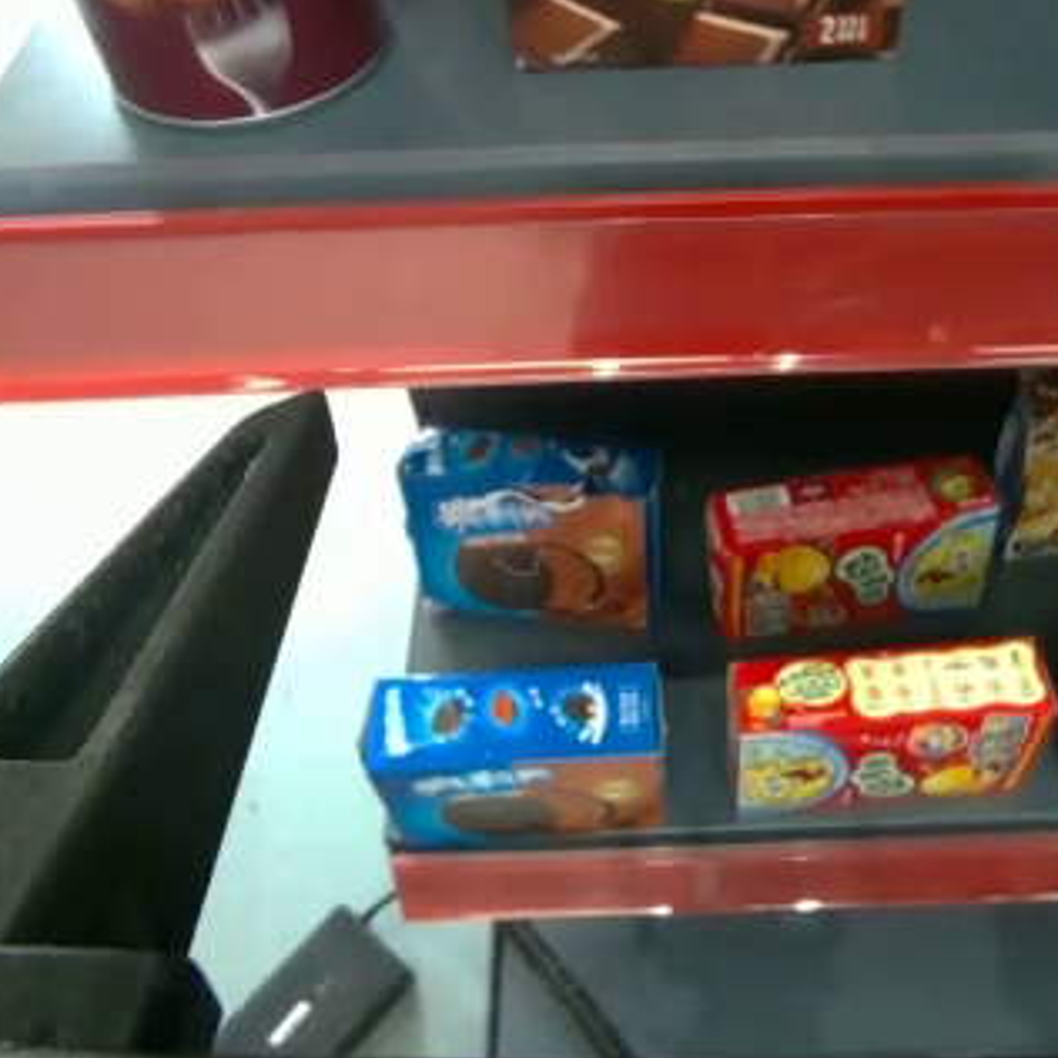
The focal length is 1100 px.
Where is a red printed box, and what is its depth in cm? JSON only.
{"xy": [842, 544], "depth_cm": 57.5}
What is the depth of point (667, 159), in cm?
24.0
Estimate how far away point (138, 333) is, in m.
0.247
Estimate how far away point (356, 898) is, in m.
1.034
